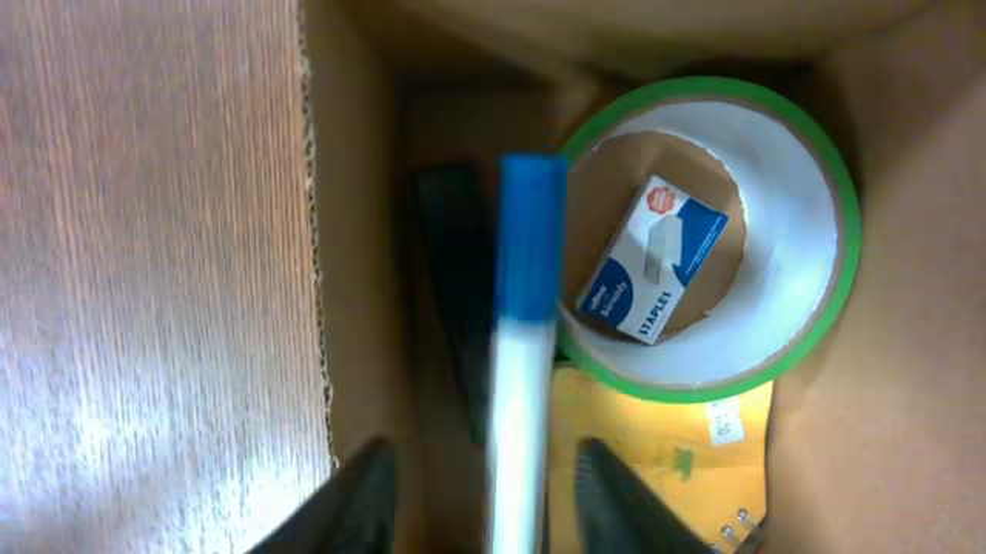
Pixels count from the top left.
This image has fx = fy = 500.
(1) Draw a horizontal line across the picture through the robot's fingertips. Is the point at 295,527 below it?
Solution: Yes.
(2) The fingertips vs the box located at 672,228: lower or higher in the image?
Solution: Lower.
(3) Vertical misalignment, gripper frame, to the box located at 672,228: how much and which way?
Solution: Up 1.6 centimeters.
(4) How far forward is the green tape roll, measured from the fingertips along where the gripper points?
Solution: 6.5 centimeters.
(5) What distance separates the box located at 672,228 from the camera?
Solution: 16.9 centimeters.
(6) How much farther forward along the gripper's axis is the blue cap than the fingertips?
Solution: 2.9 centimeters.
